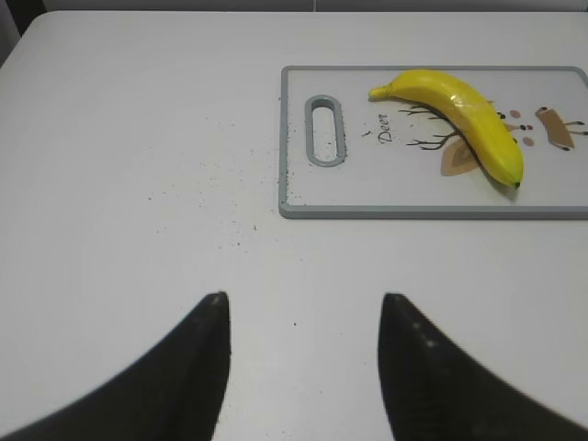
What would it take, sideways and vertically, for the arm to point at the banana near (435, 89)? Right 5.6 inches; up 0.9 inches.
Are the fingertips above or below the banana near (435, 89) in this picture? Below.
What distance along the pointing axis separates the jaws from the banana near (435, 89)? 15.2 inches.
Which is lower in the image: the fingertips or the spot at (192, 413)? The spot at (192, 413).
